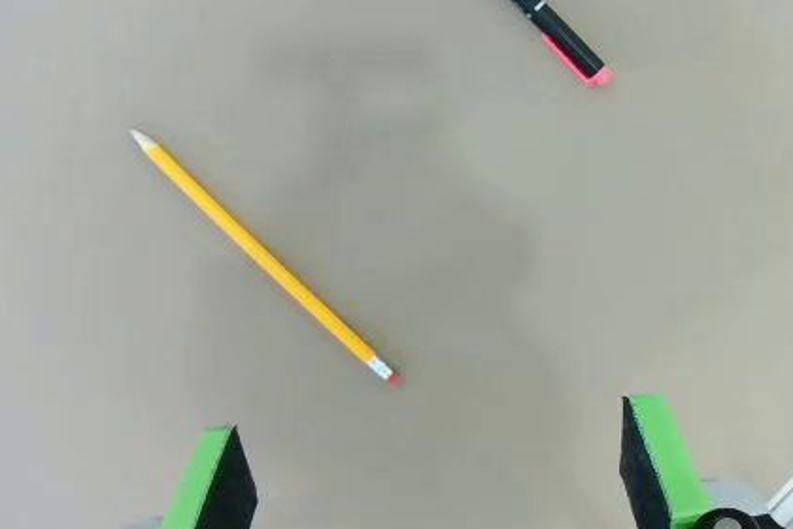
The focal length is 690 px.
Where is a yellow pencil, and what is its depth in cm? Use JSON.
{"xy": [163, 159], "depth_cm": 32.9}
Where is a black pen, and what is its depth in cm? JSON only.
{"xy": [561, 36], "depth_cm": 32.5}
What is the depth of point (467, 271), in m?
0.347
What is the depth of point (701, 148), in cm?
34.4
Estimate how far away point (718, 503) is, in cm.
10.8
